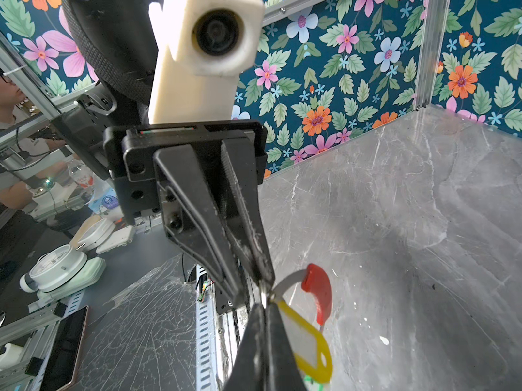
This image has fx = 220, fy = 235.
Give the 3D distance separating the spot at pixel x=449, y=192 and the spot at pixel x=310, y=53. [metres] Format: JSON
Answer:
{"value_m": 0.481}
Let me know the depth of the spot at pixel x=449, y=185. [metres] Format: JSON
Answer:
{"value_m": 0.491}
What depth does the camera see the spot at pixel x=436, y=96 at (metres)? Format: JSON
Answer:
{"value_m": 0.715}
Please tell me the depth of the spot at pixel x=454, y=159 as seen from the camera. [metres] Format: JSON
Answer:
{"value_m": 0.536}
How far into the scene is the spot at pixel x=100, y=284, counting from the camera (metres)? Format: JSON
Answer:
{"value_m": 0.620}
